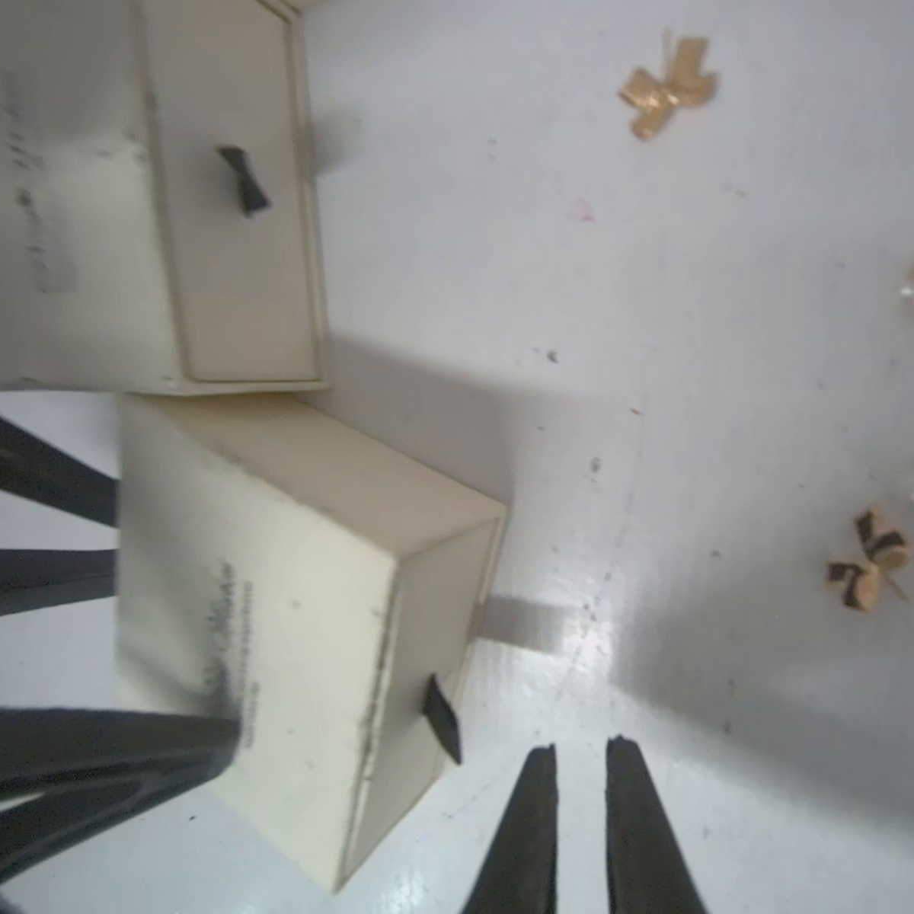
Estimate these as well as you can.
**Which side of the cream drawer-style jewelry box at <123, 116> do I nudge, right or left, so it ends up farther from the middle of the image?**
right

**Would a gripper entering from the left border of the photo reach the gold bow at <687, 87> sooner than one entering from the right border?**
no

